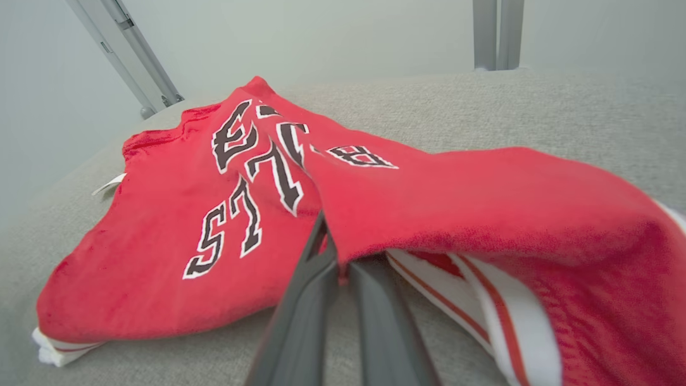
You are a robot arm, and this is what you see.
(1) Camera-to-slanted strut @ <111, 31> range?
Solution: roughly 91.7 cm
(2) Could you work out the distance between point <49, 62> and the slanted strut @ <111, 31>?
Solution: roughly 20.9 cm
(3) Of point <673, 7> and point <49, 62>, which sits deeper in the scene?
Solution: point <49, 62>
